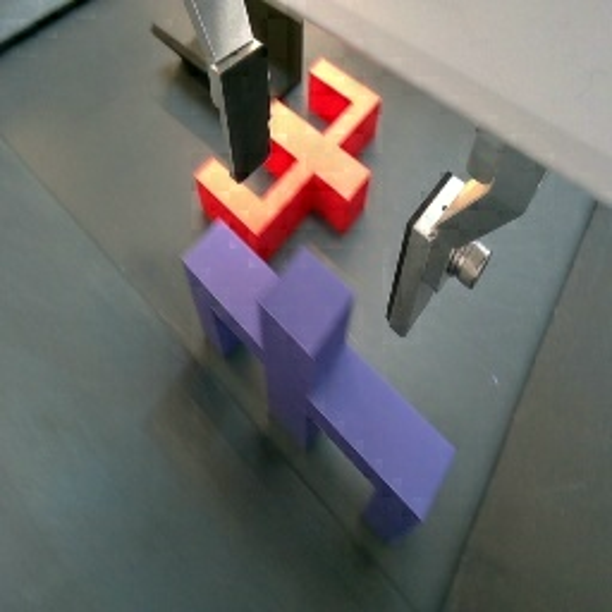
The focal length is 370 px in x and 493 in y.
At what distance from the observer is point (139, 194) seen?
31.9 cm

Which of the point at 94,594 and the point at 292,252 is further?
the point at 292,252

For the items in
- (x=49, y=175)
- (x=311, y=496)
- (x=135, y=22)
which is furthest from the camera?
(x=135, y=22)

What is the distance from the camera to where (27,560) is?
12.1 centimetres

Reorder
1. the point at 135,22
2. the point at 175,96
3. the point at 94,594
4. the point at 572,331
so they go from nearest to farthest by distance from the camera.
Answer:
1. the point at 94,594
2. the point at 572,331
3. the point at 175,96
4. the point at 135,22

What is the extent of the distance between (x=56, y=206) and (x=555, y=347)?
0.38 meters

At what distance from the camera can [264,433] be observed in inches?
9.28

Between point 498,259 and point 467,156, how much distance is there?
0.09 meters

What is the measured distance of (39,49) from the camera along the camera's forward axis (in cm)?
40.2

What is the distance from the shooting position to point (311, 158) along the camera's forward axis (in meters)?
0.29

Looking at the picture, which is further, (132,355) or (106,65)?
(106,65)

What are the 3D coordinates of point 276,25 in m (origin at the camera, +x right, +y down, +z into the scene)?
(-0.022, -0.203, 0.358)

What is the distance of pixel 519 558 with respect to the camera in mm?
184

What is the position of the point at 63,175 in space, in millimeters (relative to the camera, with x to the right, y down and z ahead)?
(-209, -86, 327)

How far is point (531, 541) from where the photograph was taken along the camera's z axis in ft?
0.61

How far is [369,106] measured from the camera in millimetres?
320

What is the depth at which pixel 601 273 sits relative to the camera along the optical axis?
259mm

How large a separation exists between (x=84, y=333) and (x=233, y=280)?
0.09 metres

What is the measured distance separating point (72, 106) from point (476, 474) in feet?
1.40

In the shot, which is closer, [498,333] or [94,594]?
[94,594]

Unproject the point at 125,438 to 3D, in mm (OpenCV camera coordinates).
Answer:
(-81, 47, 173)

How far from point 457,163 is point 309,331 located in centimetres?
25.3

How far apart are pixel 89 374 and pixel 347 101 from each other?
0.858ft
